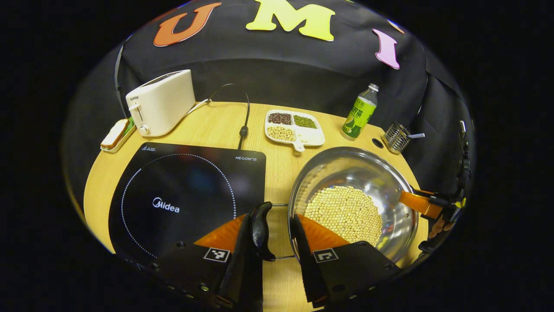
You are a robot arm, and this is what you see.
Prompt: How far away does the spot at pixel (157, 167) sit from the point where this was shot? Tell me briefly.
Response: Close to 17.3 cm.

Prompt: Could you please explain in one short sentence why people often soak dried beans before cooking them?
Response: Soaking softens dried beans, so they cook faster and more evenly.

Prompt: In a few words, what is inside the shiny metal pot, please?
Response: Many small, pale yellow beans

Prompt: what's the gap in depth from the black induction cooktop at (181, 190) to the steel pot at (346, 157)
Tell me briefly.
Response: Approximately 5.8 cm.

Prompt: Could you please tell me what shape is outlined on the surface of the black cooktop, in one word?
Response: Circle

Prompt: Find the distance between the green bottle at (359, 115) and the camera. Tell me briefly.
Response: 30.4 cm from the camera.

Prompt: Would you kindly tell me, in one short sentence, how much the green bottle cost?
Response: I'm sorry, but I can't tell its price from the photo.

